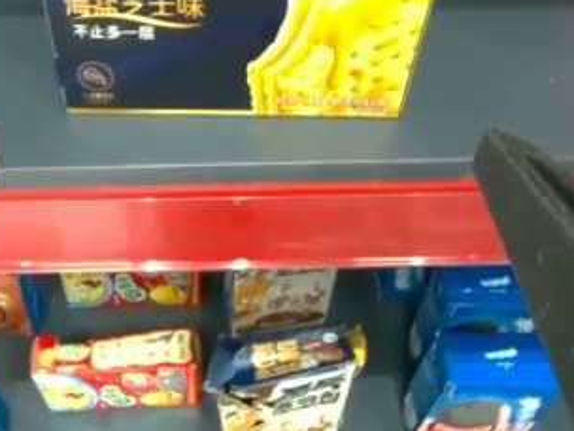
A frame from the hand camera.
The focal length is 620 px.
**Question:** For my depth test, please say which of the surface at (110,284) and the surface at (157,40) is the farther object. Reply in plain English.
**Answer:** The surface at (110,284) is deeper.

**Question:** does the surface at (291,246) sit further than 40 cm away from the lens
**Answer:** no

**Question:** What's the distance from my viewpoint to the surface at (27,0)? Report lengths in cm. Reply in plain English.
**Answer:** Close to 34.2 cm.

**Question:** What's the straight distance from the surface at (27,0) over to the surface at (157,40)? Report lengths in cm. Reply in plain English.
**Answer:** Straight line: 14.4 cm.

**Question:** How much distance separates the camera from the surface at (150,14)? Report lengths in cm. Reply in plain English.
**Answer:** 24.2 cm from the camera.

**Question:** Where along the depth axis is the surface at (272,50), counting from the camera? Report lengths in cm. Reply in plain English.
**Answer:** I'd say 25.8 cm.

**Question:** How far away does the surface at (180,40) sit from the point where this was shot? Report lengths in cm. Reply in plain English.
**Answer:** Close to 25.2 cm.

